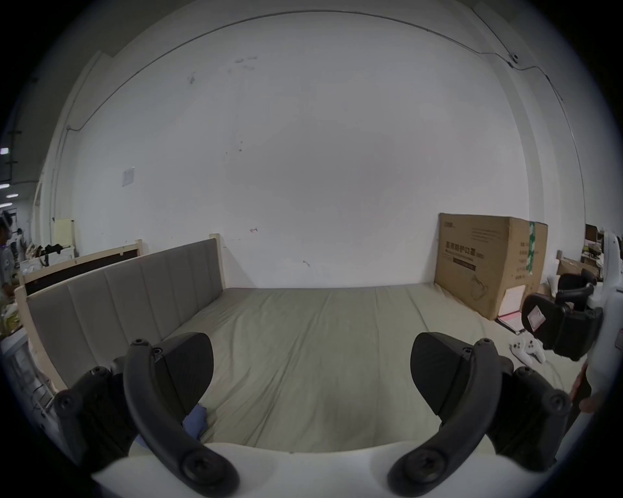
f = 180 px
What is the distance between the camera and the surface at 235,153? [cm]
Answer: About 105.4 centimeters from the camera.
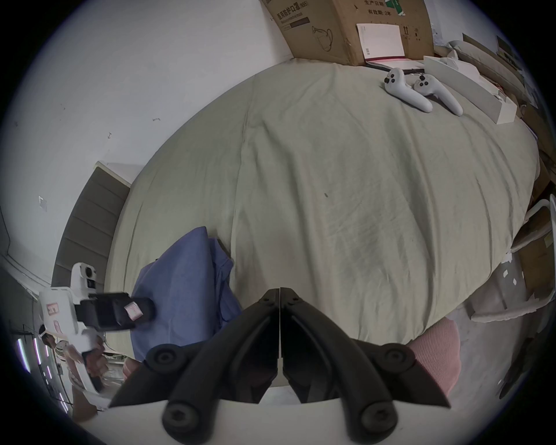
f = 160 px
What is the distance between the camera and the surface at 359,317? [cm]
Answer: About 11.9 centimeters from the camera.
